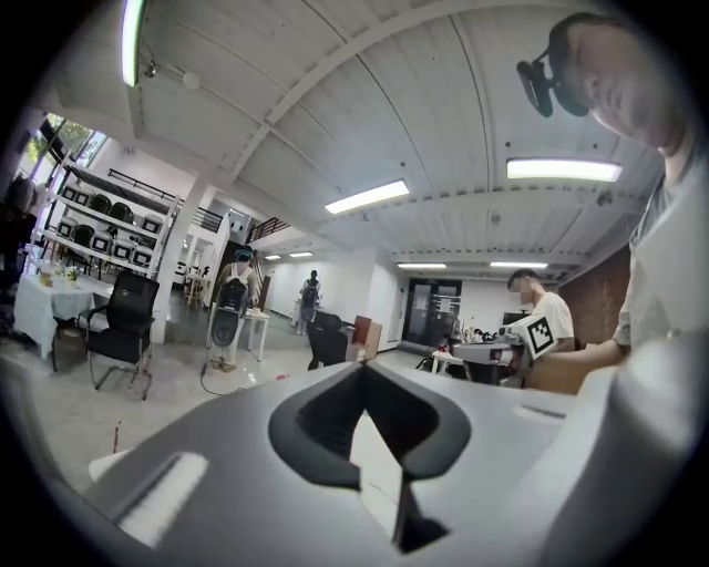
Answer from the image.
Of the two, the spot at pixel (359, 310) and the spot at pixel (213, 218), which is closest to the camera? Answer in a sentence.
Between the spot at pixel (213, 218) and the spot at pixel (359, 310), the nearer to the camera turns out to be the spot at pixel (359, 310).
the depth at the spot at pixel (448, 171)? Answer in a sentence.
The image puts the spot at pixel (448, 171) at a depth of 5.4 ft.
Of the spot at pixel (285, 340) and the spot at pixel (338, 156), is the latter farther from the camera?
no
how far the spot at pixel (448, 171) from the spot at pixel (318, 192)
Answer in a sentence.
The Euclidean distance from the spot at pixel (448, 171) to the spot at pixel (318, 192) measures 6.5 ft.
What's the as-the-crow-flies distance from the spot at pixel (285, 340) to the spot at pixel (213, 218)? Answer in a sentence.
The Euclidean distance from the spot at pixel (285, 340) to the spot at pixel (213, 218) measures 22.7 ft.
